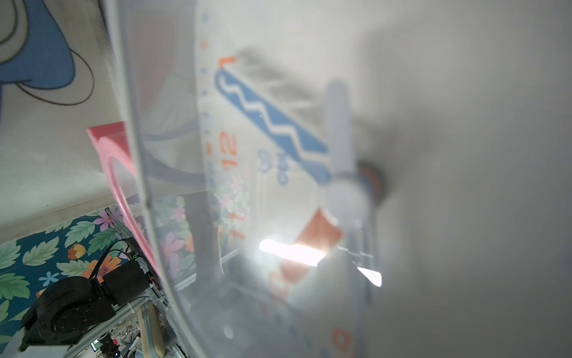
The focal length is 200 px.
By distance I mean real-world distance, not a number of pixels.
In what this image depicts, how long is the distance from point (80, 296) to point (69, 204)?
282 millimetres

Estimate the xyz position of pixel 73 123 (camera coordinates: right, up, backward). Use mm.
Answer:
(-168, 36, -152)

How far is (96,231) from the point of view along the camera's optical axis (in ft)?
1.96

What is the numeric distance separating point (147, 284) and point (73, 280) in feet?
0.35

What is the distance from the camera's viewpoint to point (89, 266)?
1.956 feet

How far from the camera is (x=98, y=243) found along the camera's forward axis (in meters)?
0.61

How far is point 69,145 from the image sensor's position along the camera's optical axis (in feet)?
0.51

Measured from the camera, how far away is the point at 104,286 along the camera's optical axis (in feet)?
1.19

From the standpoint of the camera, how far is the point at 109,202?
201mm

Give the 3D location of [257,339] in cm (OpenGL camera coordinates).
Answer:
(-1.2, -5.0, -6.5)

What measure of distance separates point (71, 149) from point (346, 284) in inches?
8.65

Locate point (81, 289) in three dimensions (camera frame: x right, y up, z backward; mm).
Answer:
(-363, -183, -341)

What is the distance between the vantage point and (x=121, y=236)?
0.61 meters

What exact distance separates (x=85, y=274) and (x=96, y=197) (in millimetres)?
637

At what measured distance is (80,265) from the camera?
580 mm

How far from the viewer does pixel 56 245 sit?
0.54 meters
